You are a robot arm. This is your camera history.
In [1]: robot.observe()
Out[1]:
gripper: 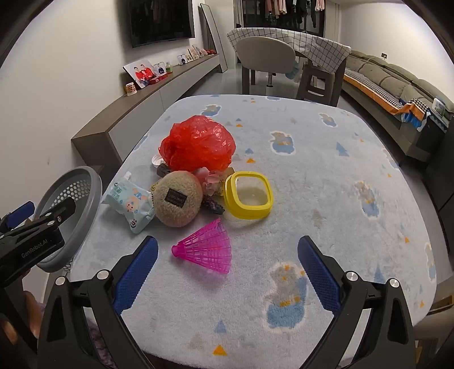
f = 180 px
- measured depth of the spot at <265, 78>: 223.2 centimeters.
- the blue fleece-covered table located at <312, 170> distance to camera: 29.6 centimeters.
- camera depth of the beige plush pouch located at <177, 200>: 20.9 centimeters.
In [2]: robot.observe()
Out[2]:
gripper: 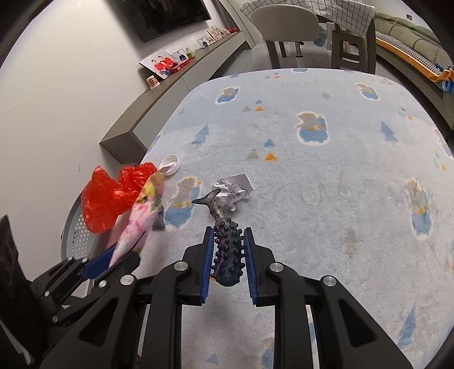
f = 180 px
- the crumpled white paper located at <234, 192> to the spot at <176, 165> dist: 13.4 centimeters.
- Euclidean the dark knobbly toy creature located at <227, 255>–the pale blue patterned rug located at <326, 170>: 17.4 centimeters.
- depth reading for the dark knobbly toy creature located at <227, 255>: 10.8 centimeters.
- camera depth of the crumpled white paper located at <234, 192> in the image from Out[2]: 20.1 centimeters.
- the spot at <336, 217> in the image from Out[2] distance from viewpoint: 16.8 centimeters.
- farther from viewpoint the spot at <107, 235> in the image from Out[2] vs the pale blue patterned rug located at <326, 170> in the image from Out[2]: The spot at <107, 235> in the image from Out[2].
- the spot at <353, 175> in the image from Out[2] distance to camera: 18.3 centimeters.
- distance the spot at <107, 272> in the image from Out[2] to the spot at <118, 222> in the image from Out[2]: 19.4 centimeters.
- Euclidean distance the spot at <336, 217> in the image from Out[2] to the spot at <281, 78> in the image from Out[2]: 37.4 centimeters.
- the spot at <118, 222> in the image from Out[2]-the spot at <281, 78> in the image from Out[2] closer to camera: The spot at <118, 222> in the image from Out[2].
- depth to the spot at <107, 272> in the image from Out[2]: 10.9 centimeters.
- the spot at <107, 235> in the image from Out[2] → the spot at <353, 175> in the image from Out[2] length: 40.5 centimeters.
